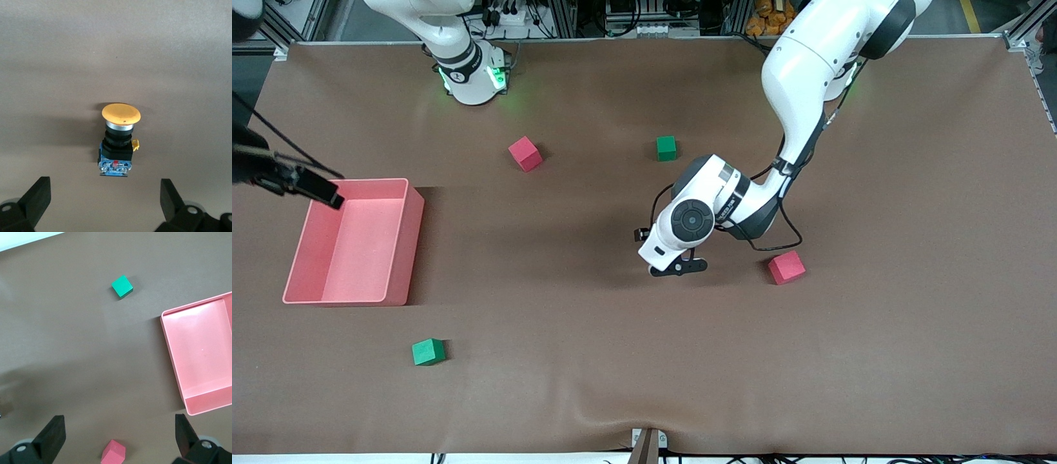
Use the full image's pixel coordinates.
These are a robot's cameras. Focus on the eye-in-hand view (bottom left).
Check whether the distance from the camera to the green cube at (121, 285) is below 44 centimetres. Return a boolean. False
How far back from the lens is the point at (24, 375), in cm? About 67.9 centimetres from the camera.
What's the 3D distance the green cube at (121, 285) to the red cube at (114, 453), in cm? 54.3 centimetres or so.
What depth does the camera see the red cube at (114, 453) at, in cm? 61.9 centimetres from the camera.
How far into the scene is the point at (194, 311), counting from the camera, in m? 0.598 metres.
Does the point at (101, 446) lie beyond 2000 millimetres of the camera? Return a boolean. False
